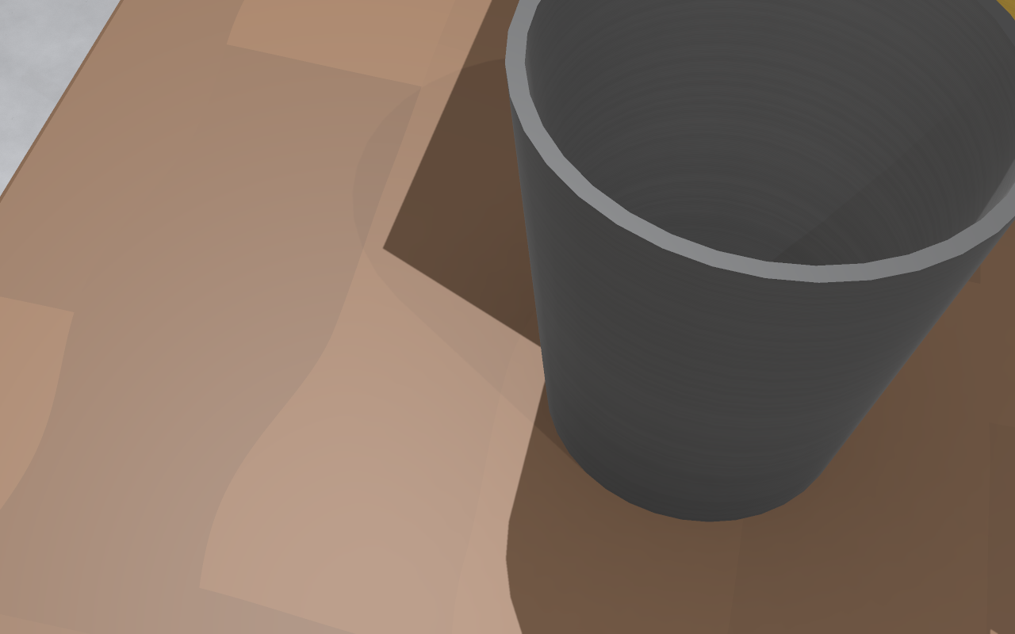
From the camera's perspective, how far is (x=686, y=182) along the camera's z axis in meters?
0.292

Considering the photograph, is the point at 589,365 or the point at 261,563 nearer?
the point at 589,365

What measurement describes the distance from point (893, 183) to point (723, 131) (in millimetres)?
34

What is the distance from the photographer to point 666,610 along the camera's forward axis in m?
0.267

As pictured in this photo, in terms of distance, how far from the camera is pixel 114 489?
0.276 m

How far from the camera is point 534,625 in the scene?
0.264 metres

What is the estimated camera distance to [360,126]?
1.106ft

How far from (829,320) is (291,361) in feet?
0.399

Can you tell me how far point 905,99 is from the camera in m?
0.261

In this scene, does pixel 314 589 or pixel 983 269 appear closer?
pixel 314 589

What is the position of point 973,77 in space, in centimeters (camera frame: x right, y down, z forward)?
(7.6, -3.9, 24.5)

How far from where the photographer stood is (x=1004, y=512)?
284 mm

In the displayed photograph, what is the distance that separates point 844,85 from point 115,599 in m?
0.158

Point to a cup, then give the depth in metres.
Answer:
(759,175), 0.290 metres

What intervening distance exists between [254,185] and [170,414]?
2.40 inches

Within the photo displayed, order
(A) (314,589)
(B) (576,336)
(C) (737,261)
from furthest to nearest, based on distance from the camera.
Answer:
(A) (314,589), (B) (576,336), (C) (737,261)

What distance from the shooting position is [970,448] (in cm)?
29.2

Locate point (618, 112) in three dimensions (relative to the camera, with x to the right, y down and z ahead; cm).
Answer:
(2.0, -3.7, 27.4)
